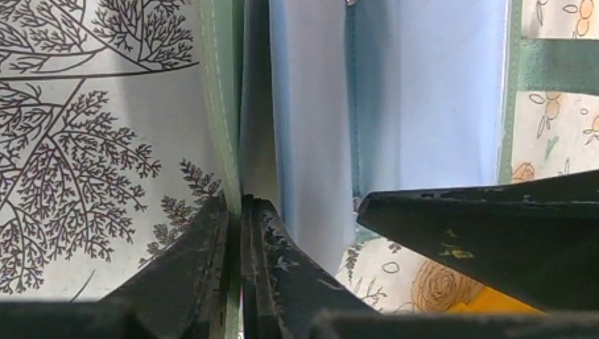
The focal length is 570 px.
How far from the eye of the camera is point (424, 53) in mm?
186

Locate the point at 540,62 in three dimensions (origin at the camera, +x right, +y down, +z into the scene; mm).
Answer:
(93, -42, 227)

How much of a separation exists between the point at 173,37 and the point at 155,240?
5.9 cm

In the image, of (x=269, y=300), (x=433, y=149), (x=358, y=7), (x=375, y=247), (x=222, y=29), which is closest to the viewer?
(x=269, y=300)

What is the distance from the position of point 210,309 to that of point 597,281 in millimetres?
110

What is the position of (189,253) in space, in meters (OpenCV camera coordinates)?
(-0.020, 0.015, 0.100)

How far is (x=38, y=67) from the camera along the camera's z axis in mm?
134

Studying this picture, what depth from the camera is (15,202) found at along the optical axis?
139 mm

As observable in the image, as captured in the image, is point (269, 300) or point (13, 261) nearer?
point (269, 300)

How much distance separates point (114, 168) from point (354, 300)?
0.09 meters

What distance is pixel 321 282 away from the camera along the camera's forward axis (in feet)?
0.29

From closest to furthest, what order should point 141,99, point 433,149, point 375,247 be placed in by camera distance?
point 141,99
point 433,149
point 375,247

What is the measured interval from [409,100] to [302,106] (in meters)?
0.07

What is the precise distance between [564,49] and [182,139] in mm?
148

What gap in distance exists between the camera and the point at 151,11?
0.15m

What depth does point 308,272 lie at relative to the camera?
0.308ft

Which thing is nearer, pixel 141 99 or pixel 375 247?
pixel 141 99

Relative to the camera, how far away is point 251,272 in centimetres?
9.3

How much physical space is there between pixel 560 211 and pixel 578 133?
160 mm

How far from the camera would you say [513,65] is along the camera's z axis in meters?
0.22

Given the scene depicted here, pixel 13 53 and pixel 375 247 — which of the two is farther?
pixel 375 247

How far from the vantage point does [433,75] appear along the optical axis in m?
0.19

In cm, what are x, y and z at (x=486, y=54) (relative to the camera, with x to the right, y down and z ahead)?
(6.2, -3.9, 19.5)
